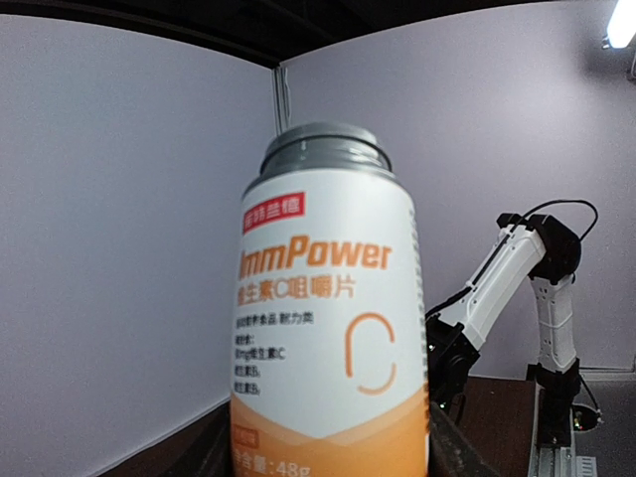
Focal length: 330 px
Tell me how far it is between the spot at pixel (568, 326) and the spot at pixel (226, 40).
A. 664.6 centimeters
B. 340.6 centimeters
-> B
Can you tell me whether the spot at pixel (464, 309) or the spot at pixel (381, 374) is closer to the camera?
A. the spot at pixel (381, 374)
B. the spot at pixel (464, 309)
-> A
What is the depth value of the spot at pixel (556, 238)?
A. 39.5 centimeters
B. 59.6 centimeters
-> A
How far off is the spot at pixel (587, 451) from whoever took this picture?
A. 24.0 centimeters
B. 40.1 centimeters
-> B
Assess if the spot at pixel (568, 326) is at a larger distance from the camera than the spot at pixel (296, 28).
A. No
B. Yes
-> A
distance from camera to the spot at pixel (226, 40)?
A. 550.2 centimeters
B. 271.0 centimeters
C. 190.1 centimeters
D. 386.1 centimeters
-> B
